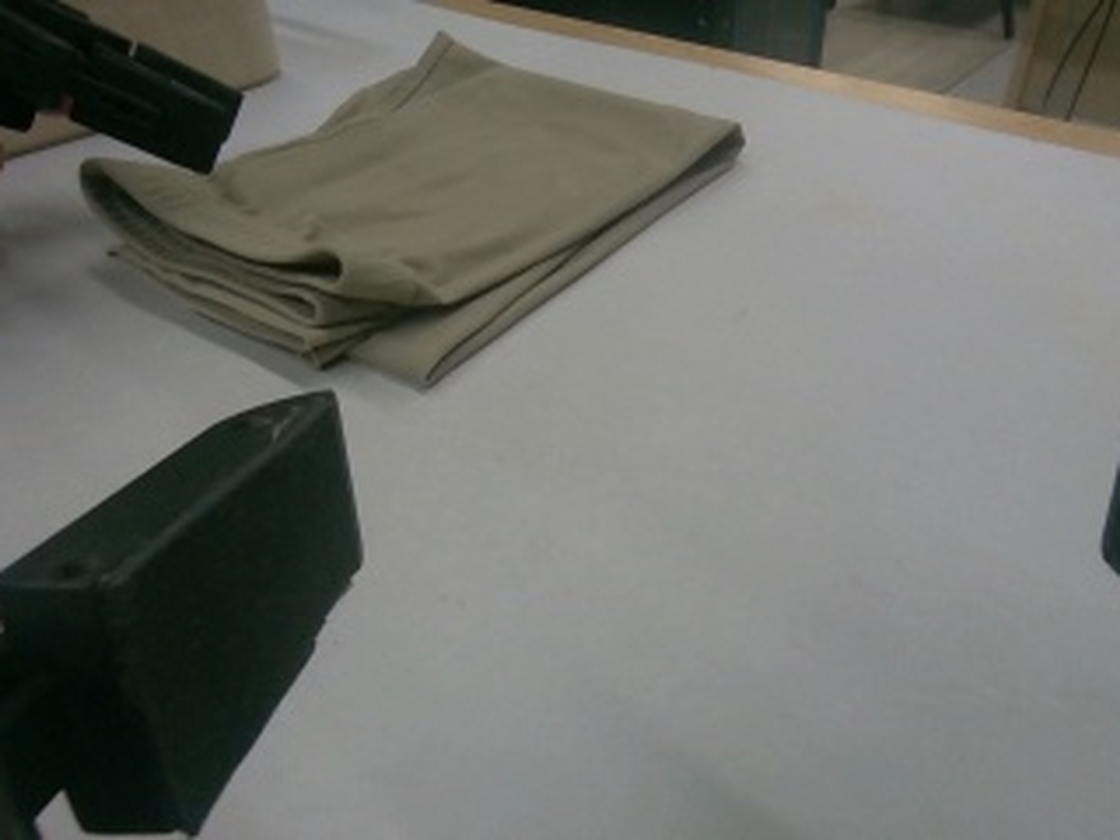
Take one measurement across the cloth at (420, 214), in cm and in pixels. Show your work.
Real span ≈ 23.4 cm
Opposite edges: (182, 300), (700, 115)
Span in the image = sqrt((700 - 182)^2 + (300 - 115)^2) = 550 px
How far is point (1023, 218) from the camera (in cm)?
33.3
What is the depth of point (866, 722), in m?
0.16
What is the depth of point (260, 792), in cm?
14.7
